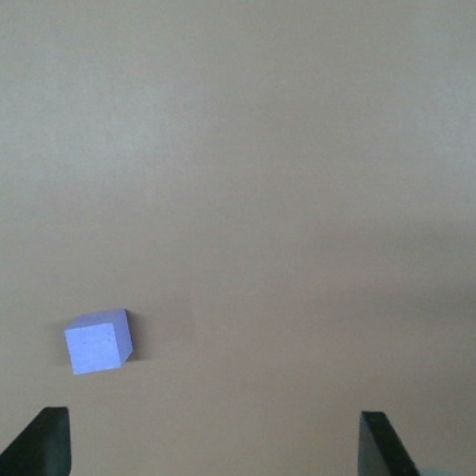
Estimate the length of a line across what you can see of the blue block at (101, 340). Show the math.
Actual size ≈ 7.4 cm
Edges: (69, 346), (129, 336)
Size in the image = √((129 − 69)² + (346 − 336)²) = 61 px
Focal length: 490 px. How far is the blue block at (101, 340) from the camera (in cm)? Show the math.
Distance = focal length × actual size ÷ size in the image = 490 × 7.4 ÷ 61 = 59.4 cm
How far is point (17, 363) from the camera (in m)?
0.67
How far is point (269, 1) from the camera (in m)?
0.59
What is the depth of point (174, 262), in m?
0.64
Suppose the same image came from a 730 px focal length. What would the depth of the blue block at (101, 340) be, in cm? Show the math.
Distance = focal length × actual size ÷ size in the image = 730 × 7.4 ÷ 61 = 88.6 cm
